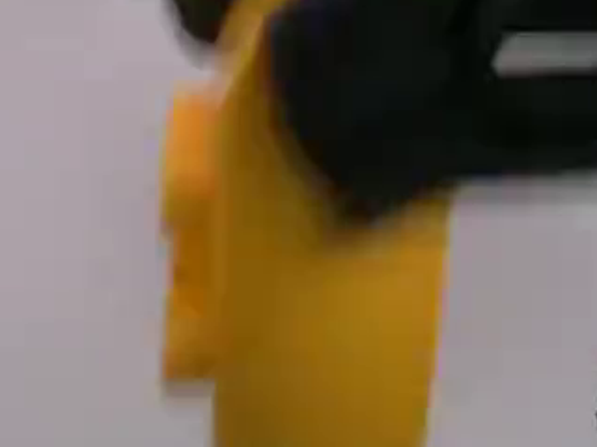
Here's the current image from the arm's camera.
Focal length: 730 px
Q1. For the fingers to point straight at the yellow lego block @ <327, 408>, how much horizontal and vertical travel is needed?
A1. Adjust 0.6cm to the right and 2.4cm up.

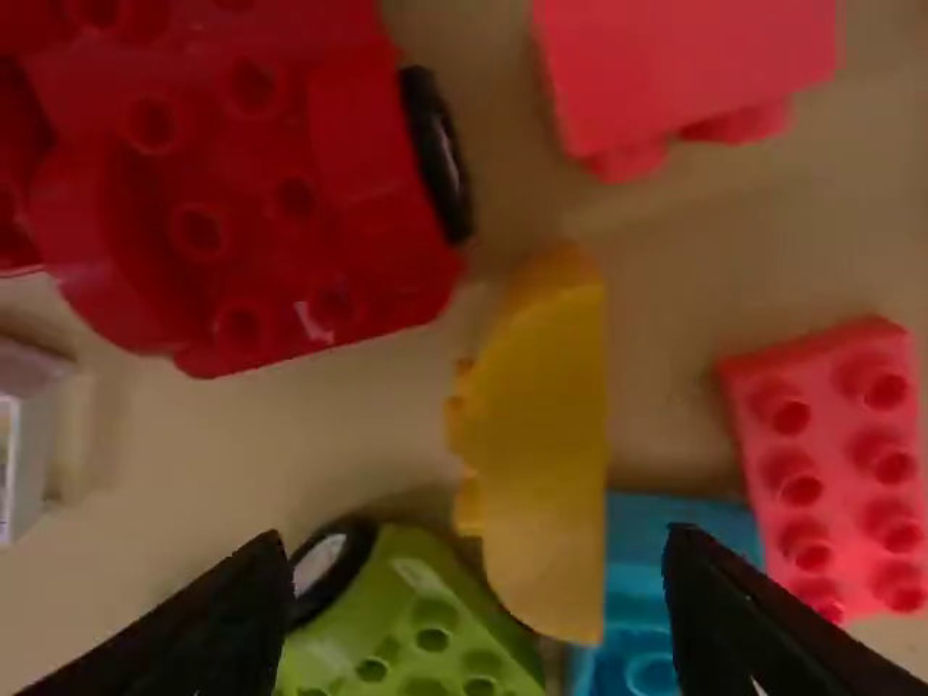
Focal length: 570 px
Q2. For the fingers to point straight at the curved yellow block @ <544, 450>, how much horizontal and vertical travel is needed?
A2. Adjust 1.0cm to the right and 2.0cm up.

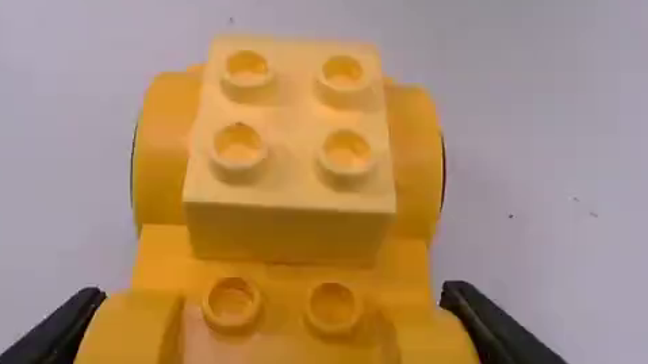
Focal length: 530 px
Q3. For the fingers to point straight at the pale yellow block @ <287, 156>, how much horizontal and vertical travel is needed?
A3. Adjust 0.1cm to the right and 3.0cm up.

